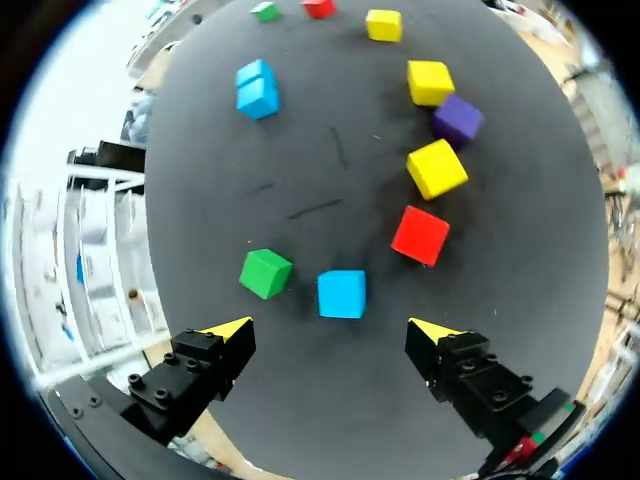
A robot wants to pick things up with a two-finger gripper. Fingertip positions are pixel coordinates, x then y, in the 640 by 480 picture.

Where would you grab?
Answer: [[313, 289], [378, 289]]

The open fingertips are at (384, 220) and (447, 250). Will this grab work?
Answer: Yes

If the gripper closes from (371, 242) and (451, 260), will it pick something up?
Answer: Yes

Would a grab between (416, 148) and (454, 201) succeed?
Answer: Yes

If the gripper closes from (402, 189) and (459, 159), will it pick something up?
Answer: Yes

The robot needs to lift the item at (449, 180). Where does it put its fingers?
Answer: [[379, 173], [480, 179]]

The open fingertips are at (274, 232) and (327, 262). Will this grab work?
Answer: No

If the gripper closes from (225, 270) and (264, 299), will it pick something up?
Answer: No

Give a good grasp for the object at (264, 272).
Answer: [[255, 297], [287, 239]]

